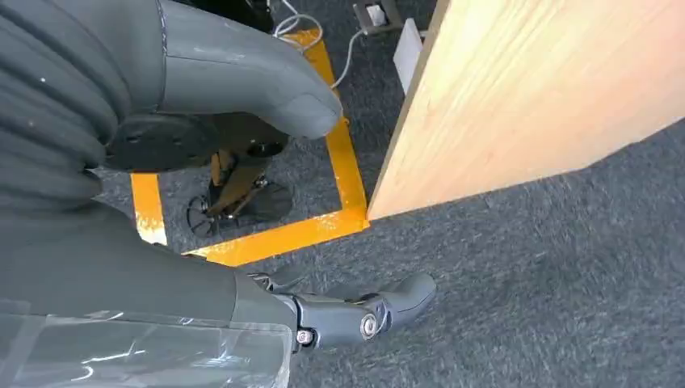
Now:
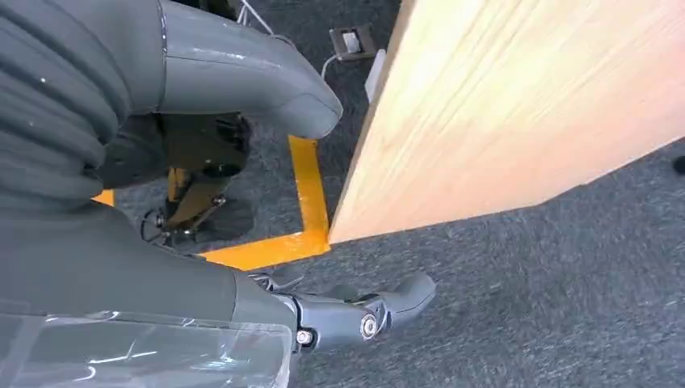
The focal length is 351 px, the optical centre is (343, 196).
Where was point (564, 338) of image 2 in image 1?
[618, 304]
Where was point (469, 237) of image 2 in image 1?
[511, 206]
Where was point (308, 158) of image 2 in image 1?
[341, 136]
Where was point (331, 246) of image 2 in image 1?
[370, 222]
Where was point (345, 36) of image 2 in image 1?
[369, 10]
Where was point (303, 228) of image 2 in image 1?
[341, 206]
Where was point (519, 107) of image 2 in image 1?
[572, 59]
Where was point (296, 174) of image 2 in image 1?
[331, 153]
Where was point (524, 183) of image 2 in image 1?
[570, 144]
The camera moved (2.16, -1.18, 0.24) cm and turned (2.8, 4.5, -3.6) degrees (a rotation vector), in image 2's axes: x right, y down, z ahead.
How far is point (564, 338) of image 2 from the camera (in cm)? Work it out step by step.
In image 1: (618, 304)
Lens distortion: small
With the camera's turn undone = (618, 304) rotated by (-2.8, -4.5, 3.6) degrees = (573, 332)
Shift in x = 573 − 564 = 9 px, too small to triangulate
Estimated depth ≈ 79.6 cm
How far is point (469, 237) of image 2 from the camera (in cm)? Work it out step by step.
In image 1: (511, 206)
Lens distortion: small
With the camera's turn undone = (511, 206) rotated by (-2.8, -4.5, 3.6) degrees = (477, 232)
Shift in x = 477 − 469 = 8 px, too small to triangulate
Estimated depth ≈ 84.8 cm
